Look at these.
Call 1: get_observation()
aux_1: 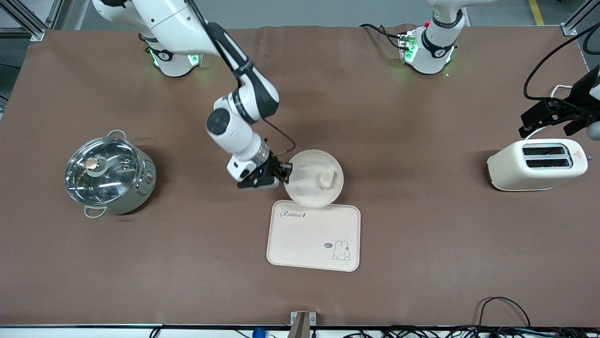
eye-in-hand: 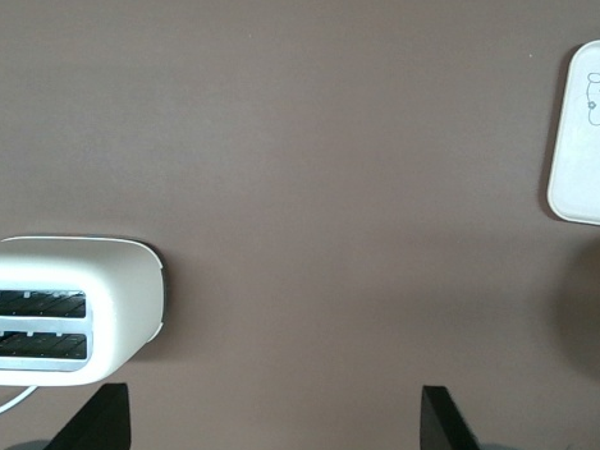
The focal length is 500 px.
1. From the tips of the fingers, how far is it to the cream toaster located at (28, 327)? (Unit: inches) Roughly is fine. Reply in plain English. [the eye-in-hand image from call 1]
17 in away.
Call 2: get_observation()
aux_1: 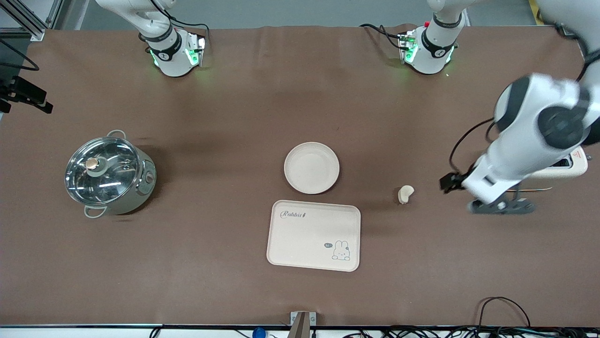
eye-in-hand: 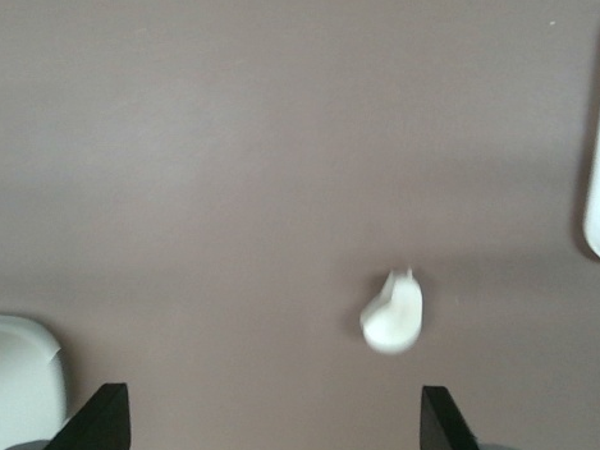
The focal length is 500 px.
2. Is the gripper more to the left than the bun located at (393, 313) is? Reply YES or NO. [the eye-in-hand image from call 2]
YES
